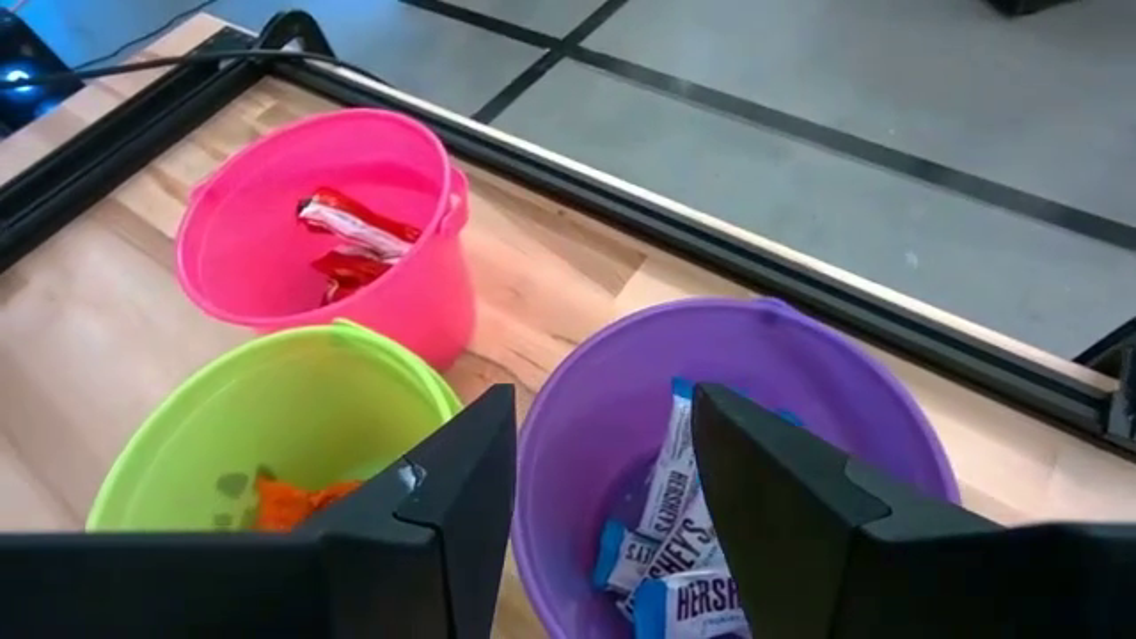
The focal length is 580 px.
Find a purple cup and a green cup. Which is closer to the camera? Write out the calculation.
Purple cup: pixel (748, 345), depth ≈ 24.3 cm
Green cup: pixel (322, 400), depth ≈ 28.5 cm
Compare the depths: 24.3 < 28.5
Answer: purple cup
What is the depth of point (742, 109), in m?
1.694
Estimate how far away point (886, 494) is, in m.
0.066
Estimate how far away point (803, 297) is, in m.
0.342
